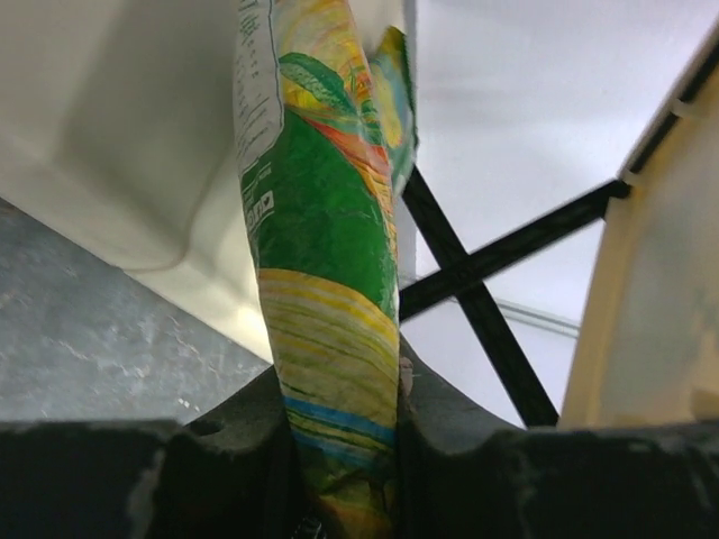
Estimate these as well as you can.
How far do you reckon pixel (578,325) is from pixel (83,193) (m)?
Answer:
About 1.011 m apart.
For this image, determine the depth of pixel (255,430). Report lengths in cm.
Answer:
Maybe 7.1 cm.
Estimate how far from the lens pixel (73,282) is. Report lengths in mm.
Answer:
166 mm from the camera.
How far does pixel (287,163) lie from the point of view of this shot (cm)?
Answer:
8.6 cm.
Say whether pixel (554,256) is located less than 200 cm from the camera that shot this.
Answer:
Yes
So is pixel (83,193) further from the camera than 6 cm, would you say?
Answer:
Yes
